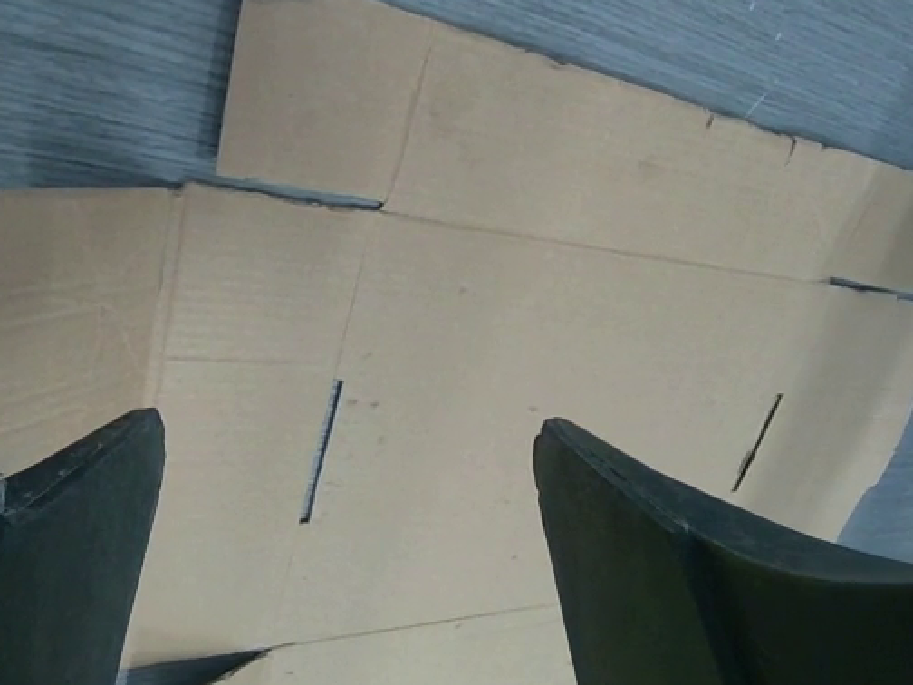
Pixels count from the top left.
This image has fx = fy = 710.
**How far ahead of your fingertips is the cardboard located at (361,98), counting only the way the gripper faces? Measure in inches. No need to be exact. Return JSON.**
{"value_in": 4}

